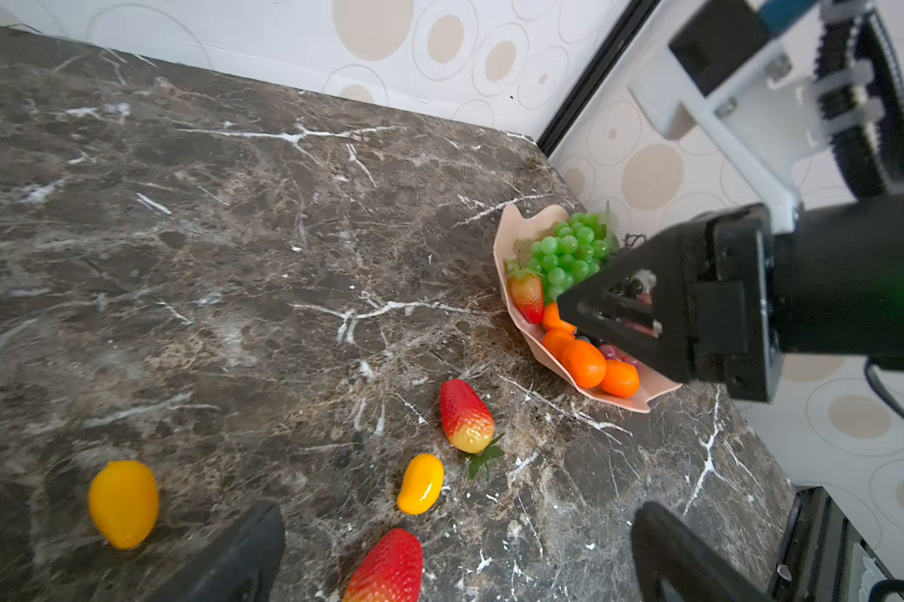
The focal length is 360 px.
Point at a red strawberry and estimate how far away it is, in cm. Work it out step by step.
Pixel: (381, 595)
Edge pixels: (350, 579), (419, 593)
Apparent size = √((419 - 350)² + (593 - 579)²) = 70 px
Actual size ≈ 3.9 cm
Depth = focal length · actual size / apparent size = 360 · 3.9 / 70 = 20.1 cm
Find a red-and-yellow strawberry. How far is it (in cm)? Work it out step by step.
Pixel: (523, 281)
Edge pixels: (523, 268), (528, 321)
Apparent size = √((528 - 523)² + (321 - 268)²) = 53 px
Actual size ≈ 5.4 cm
Depth = focal length · actual size / apparent size = 360 · 5.4 / 53 = 36.7 cm
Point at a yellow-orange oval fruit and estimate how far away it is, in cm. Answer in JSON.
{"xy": [121, 494], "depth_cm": 17.0}
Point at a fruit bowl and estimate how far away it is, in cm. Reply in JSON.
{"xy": [519, 229], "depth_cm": 42.4}
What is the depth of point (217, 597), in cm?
7.0
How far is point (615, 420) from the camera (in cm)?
39.7
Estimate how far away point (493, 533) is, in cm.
26.8
